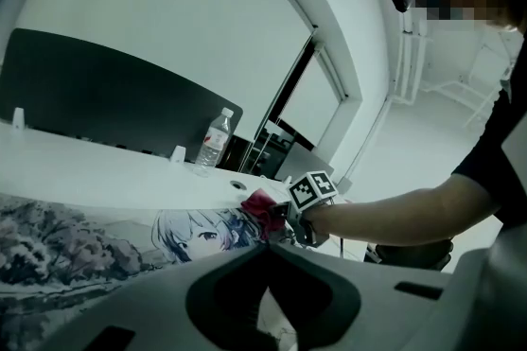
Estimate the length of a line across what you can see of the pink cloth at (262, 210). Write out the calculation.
Physical span ≈ 12.3 cm
Edges: (252, 194), (275, 230)
Span in the image = √((275 - 252)² + (230 - 194)²) = 43 px
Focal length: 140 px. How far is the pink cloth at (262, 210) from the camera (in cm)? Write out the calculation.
Depth = focal length × physical span / span in the image = 140 × 12.3 / 43 = 40.0 cm
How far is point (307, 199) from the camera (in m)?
0.291
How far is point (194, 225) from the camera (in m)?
0.252
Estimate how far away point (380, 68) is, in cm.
123.5
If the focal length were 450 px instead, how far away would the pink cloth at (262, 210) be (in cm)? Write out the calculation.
Depth = focal length × physical span / span in the image = 450 × 12.3 / 43 = 128.7 cm
